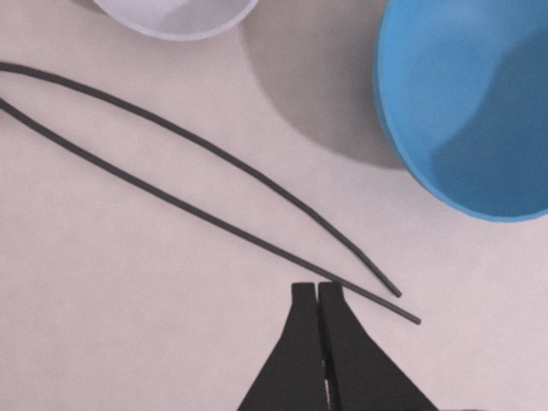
The estimated depth of the bowl at (467,101) from the camera is 25.7 cm.
The estimated depth of the spot at pixel (122,408) from the camera is 22.1 cm.
The estimated depth of the spot at pixel (509,206) from the camera is 22.5 cm.
The estimated depth of the spot at pixel (337,73) from the camera is 23.9 cm.
The estimated depth of the spot at pixel (519,359) from the camera is 28.6 cm.
The estimated depth of the spot at pixel (406,312) from the camera is 25.7 cm.
The estimated depth of the spot at pixel (185,276) from the camera is 22.5 cm.
